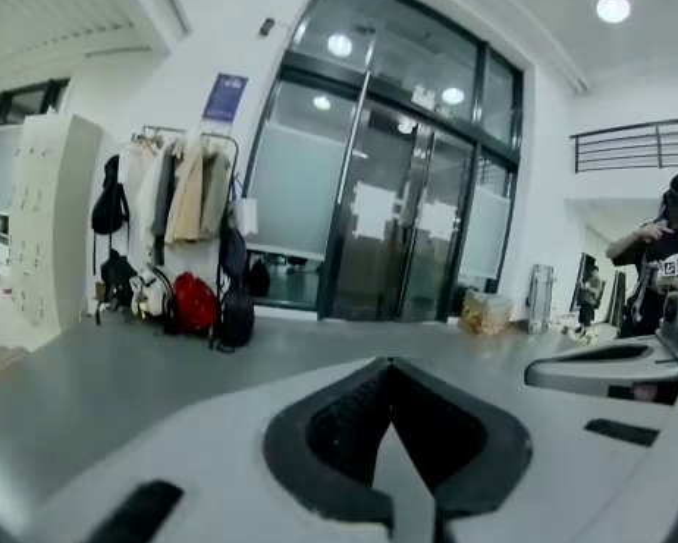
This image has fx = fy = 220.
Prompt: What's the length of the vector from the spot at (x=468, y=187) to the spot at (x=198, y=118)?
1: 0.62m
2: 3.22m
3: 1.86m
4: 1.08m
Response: 2: 3.22m

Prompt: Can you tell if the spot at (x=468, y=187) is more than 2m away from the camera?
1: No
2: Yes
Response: 2: Yes

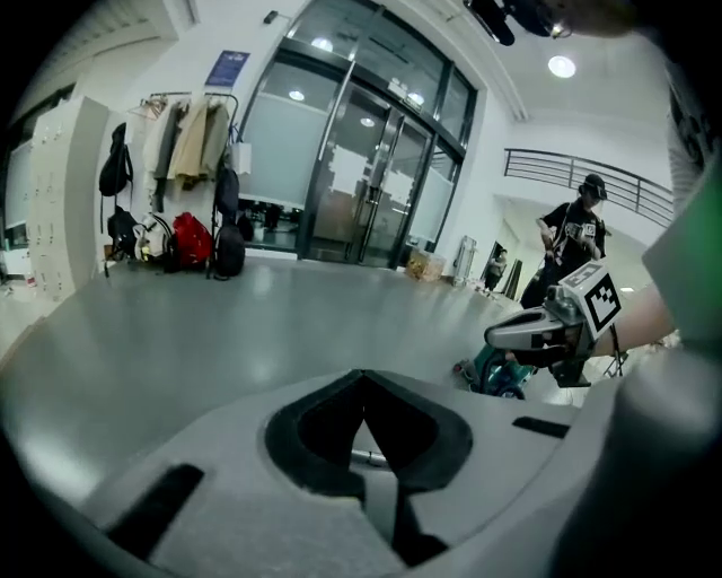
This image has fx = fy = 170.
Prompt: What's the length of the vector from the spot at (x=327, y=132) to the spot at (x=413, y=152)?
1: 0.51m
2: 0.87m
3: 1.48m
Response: 3: 1.48m

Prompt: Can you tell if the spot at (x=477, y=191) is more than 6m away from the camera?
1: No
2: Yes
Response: 1: No

